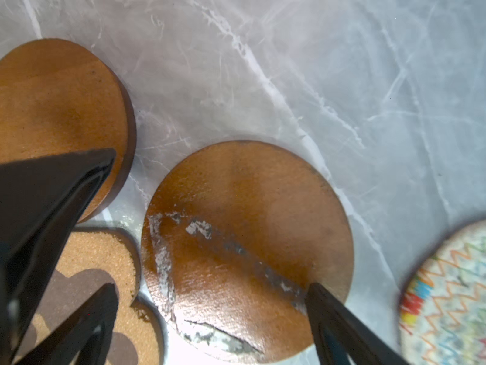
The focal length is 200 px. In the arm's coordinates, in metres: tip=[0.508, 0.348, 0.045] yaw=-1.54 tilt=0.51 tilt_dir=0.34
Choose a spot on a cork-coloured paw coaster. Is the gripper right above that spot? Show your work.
Cork-coloured paw coaster: at (98, 259)
Where the gripper would land: (216, 279)
Error right in the image: about -0.073 m
Error up in the image: about 0.004 m
Image right, in the arm's axes = (cos(yaw), sin(yaw)) = (cos(-1.54), sin(-1.54)) = (0.031, -1.000)
Image up, in the arm's axes = (-sin(yaw), cos(yaw)) = (1.000, 0.031)
Move = error right * image right + error up * image up = -0.073 * (0.031, -1.000) + 0.004 * (1.000, 0.031) = (0.002, 0.073) m
Goal = tip + move = (0.508, 0.348) + (0.002, 0.073) = (0.510, 0.421) m
Length of the move = sqrt(0.002^2 + 0.073^2) = 0.073 m
Lined up (within 0.02 m)? 0.073 >= 0.02, so no
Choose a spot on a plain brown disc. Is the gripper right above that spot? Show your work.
Plain brown disc: at (246, 232)
Where the gripper would land: (216, 279)
Error right in the image: about 0.016 m
Error up in the image: about 0.024 m
Image right, in the arm's axes = (cos(yaw), sin(yaw)) = (cos(-1.54), sin(-1.54)) = (0.031, -1.000)
Image up, in the arm's axes = (-sin(yaw), cos(yaw)) = (1.000, 0.031)
Move = error right * image right + error up * image up = 0.016 * (0.031, -1.000) + 0.024 * (1.000, 0.031) = (0.024, -0.015) m
Goal = tip + move = (0.508, 0.348) + (0.024, -0.015) = (0.532, 0.333) m
Length of the move = sqrt(0.024^2 + (-0.015)^2) = 0.028 m
Lined up (within 0.02 m)? 0.028 >= 0.02, so no
